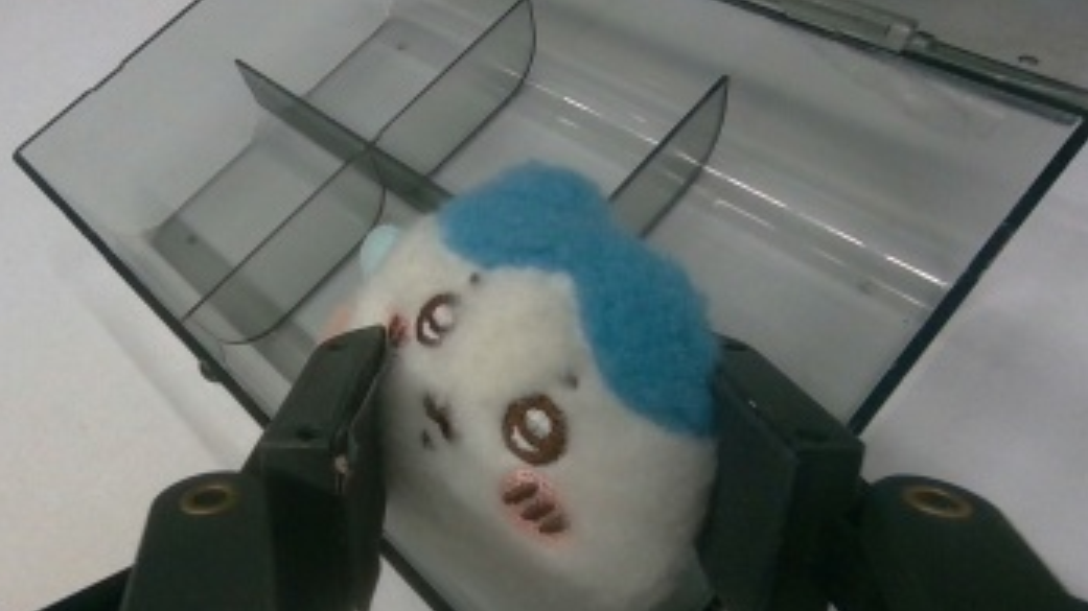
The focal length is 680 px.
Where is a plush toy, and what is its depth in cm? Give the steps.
Pixel: (550, 402)
Edge pixels: (387, 434), (710, 369)
Apparent span = √((710 − 387)² + (434 − 369)²) = 329 px
Real span ≈ 4.3 cm
Distance from the camera = focal length × real span ÷ apparent span = 680 × 4.3 ÷ 329 = 8.9 cm
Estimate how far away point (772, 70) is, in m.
0.177
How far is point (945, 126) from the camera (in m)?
0.159
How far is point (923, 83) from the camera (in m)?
0.121
